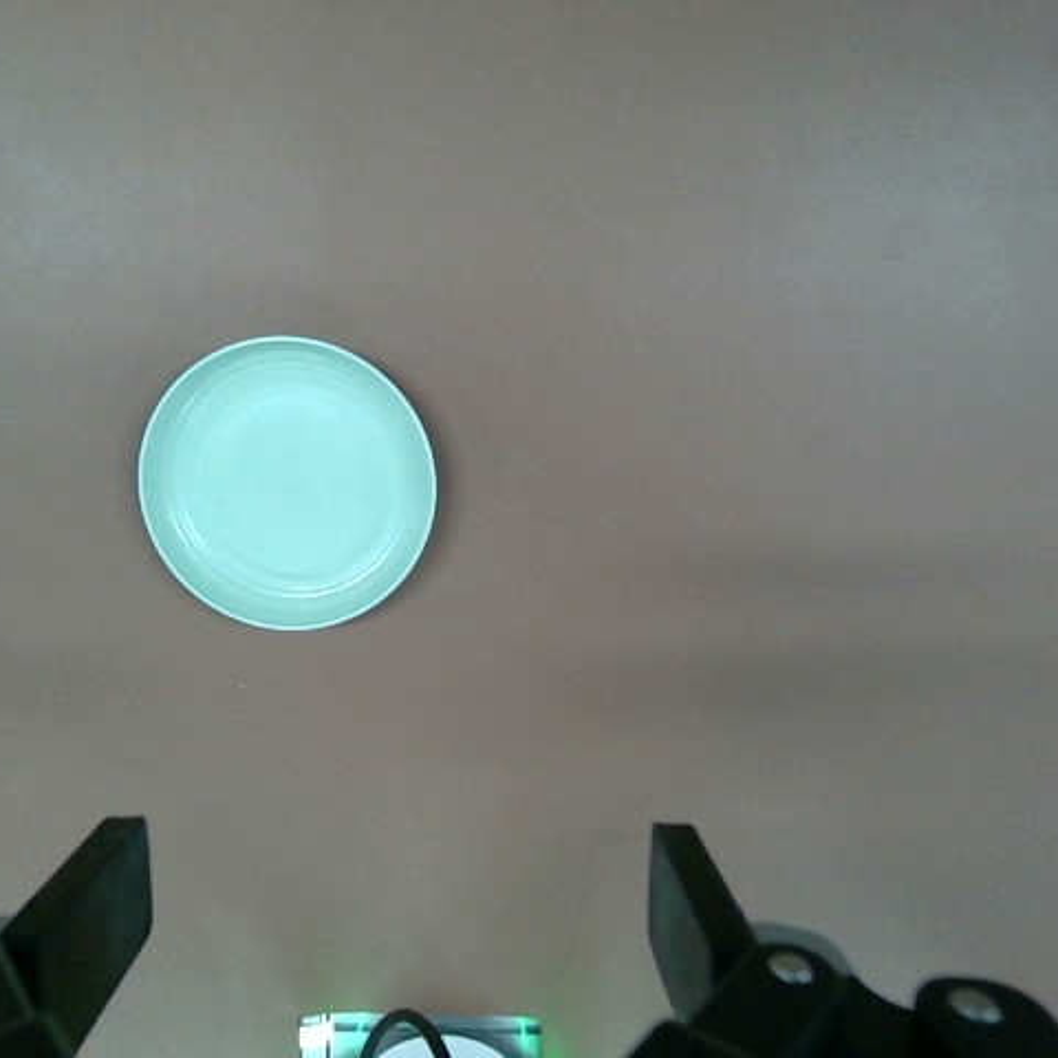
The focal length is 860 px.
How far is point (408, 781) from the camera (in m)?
0.65
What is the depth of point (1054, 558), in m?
0.61
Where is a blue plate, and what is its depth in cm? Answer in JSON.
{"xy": [289, 490], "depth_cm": 59.0}
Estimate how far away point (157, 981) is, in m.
0.69
